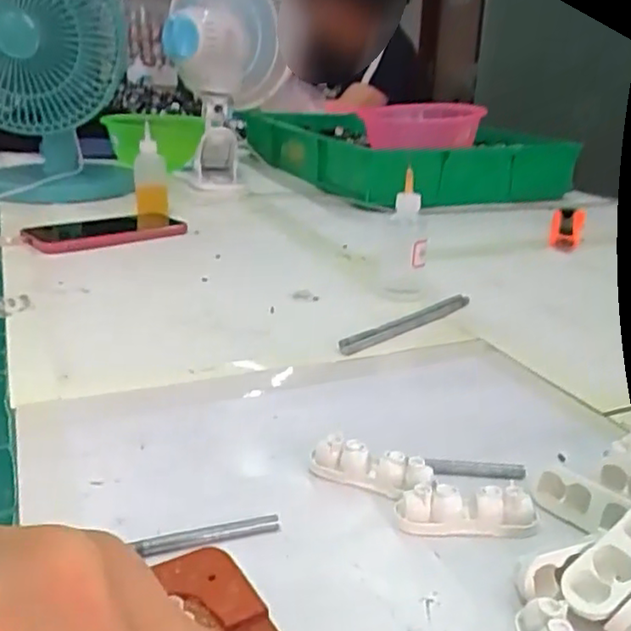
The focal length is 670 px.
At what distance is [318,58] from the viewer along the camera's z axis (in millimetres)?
2591

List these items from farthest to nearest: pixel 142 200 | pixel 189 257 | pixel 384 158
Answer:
pixel 384 158
pixel 142 200
pixel 189 257

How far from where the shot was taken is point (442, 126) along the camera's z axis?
102.6 centimetres

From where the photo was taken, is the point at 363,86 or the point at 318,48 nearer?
the point at 363,86

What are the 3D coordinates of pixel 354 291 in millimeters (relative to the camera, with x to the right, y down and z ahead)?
(35, -21, 591)

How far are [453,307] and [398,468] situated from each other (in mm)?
261

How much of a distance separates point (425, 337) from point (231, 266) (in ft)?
0.771

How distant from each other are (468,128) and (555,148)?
131 millimetres

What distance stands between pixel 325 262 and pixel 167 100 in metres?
1.195

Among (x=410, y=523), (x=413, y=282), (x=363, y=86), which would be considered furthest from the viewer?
(x=363, y=86)

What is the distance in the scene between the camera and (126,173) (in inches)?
37.63

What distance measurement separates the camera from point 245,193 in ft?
3.191

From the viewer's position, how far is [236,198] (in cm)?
94.4

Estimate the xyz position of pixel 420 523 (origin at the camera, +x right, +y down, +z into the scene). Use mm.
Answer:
(45, 90, 291)

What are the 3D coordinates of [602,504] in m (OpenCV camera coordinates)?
(0.125, 0.082, 0.295)

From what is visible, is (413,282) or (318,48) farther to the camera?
(318,48)

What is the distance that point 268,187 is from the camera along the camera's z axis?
3.370 feet

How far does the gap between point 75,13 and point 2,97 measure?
14.9 cm

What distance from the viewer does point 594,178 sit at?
172.6cm

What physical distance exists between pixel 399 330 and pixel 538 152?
60.0 cm

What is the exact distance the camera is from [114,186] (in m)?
0.934

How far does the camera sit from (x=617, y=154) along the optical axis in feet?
5.448

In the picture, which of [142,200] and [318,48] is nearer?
[142,200]
